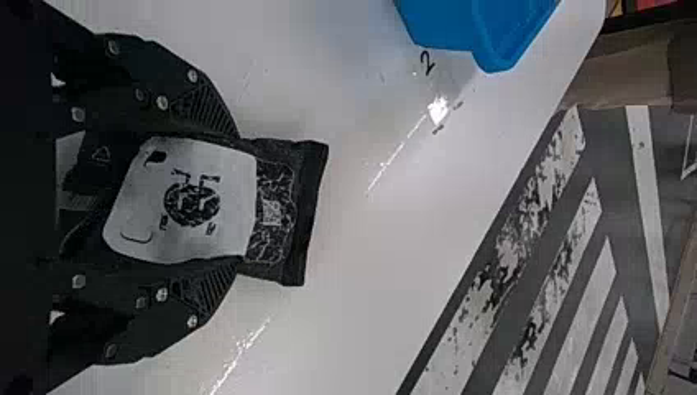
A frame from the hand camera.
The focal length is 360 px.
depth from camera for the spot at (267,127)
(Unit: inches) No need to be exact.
8 inches

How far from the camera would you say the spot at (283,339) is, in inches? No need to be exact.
9 inches

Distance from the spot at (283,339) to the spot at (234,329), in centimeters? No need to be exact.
3 centimeters

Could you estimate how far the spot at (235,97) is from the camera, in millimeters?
186 millimeters

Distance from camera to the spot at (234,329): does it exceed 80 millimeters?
yes

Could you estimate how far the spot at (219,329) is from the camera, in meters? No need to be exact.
0.19 meters

